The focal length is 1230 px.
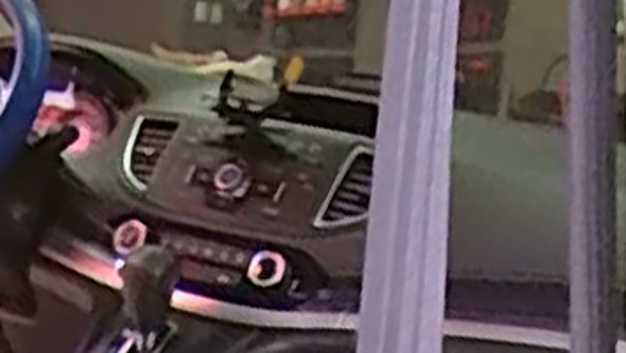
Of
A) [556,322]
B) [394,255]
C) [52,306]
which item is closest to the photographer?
[394,255]

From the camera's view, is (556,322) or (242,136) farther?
(242,136)

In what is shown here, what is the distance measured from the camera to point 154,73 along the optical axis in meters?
1.680

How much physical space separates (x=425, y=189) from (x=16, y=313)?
4.398 ft

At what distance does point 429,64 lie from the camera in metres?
0.393

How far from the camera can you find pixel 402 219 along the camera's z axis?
0.378m

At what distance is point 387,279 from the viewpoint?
0.369 meters

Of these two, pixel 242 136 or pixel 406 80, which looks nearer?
pixel 406 80

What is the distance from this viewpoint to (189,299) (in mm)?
1383

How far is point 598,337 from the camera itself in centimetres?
34.9

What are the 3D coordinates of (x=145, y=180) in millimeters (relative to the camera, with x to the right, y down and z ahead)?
(-205, 6, 1498)

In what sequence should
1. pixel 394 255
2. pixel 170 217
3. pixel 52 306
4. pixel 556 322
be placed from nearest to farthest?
pixel 394 255
pixel 556 322
pixel 170 217
pixel 52 306

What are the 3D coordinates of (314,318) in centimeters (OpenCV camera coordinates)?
(0.2, 15.4, 134.0)

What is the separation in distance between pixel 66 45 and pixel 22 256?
34.5cm

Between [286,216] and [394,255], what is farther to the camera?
[286,216]

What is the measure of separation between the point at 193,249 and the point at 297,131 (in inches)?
7.87

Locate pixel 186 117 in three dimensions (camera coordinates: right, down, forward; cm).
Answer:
(-15.6, -7.3, 150.9)

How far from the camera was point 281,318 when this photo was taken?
4.412ft

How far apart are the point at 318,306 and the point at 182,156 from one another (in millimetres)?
261

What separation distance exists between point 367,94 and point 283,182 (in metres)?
0.198

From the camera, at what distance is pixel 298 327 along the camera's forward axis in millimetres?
1335

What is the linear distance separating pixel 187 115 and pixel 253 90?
10.7 cm

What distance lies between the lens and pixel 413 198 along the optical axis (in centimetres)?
38.0
